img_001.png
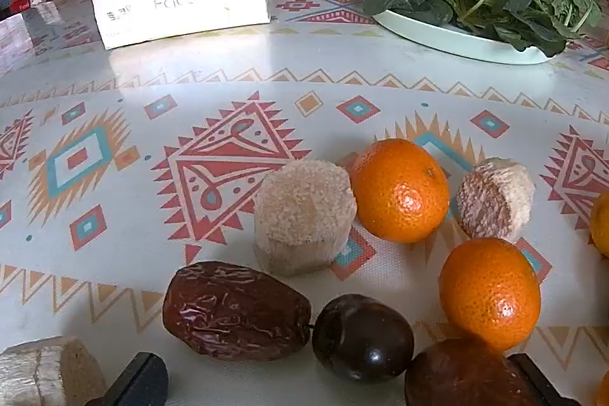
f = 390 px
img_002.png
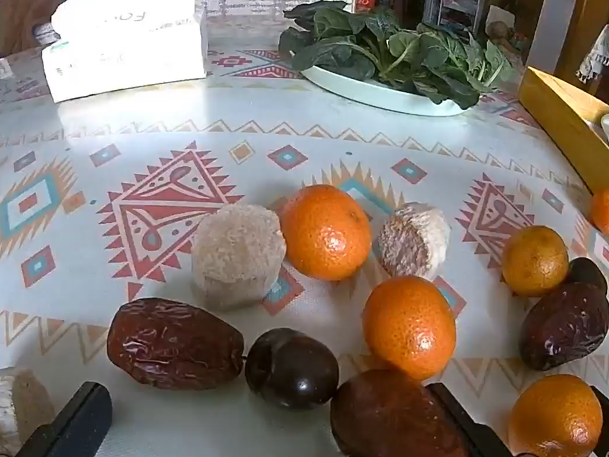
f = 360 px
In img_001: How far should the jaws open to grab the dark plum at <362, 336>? Side to side, the width of the dark plum at <362, 336> is about 1.1 inches.
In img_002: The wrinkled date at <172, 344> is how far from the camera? Relative to the camera, the wrinkled date at <172, 344> sits at a depth of 3.9 inches.
